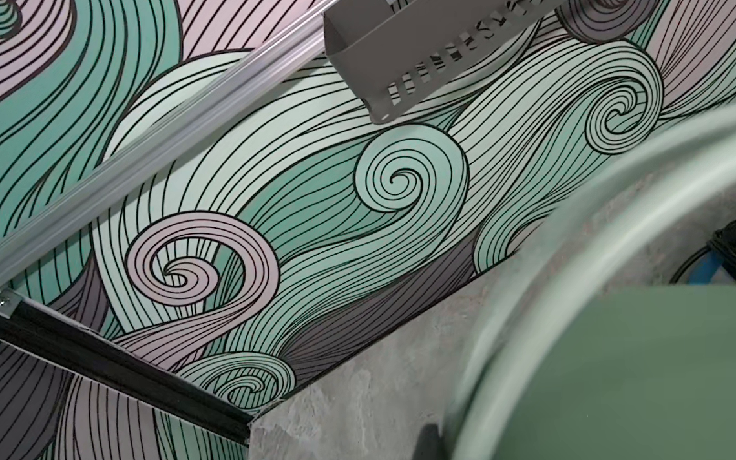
Please report the distance between the lens and the spot at pixel (16, 213). Measure in cm. A rough figure will do.
About 53 cm from the camera.

Is the distance from the camera to the spot at pixel (446, 66) smaller than the distance from the camera to the spot at pixel (72, 350)?
Yes

Between the spot at pixel (389, 68) and the spot at pixel (488, 150), what's closest to the camera?
The spot at pixel (389, 68) sits closer.

Tell me how far it is between the spot at pixel (311, 459) and the spot at pixel (446, 66). Measure in cm. A rough figure will do.
Just about 53 cm.

How long would a straight line from the spot at pixel (72, 350) to the spot at pixel (389, 68) be (cm)? A rough figure will do.
Around 53 cm, point to point.

